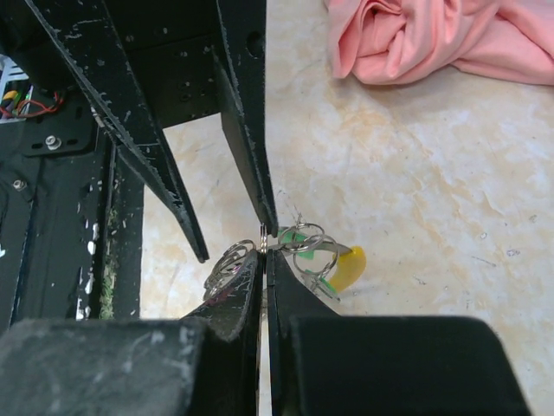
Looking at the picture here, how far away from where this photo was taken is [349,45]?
1.045 feet

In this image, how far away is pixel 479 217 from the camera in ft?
0.94

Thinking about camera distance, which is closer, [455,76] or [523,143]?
[523,143]

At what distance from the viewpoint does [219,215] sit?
30.2 centimetres

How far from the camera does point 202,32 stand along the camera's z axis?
0.14 meters

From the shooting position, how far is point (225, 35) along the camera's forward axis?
0.12 metres

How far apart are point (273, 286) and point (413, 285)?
20.5cm

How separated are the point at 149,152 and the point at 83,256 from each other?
0.706 feet

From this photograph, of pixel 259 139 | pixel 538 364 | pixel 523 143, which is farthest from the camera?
pixel 523 143

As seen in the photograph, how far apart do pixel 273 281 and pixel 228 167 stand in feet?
0.75

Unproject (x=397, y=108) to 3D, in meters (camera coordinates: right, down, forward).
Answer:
(0.119, -0.100, 0.332)

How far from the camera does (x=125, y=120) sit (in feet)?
0.39

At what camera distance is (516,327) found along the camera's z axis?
0.834 ft

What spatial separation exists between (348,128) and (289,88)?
0.08 metres

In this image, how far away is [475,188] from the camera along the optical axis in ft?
0.97

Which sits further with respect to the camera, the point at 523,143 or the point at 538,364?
the point at 523,143

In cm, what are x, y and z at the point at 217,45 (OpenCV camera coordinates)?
(-2.4, -6.7, 13.6)
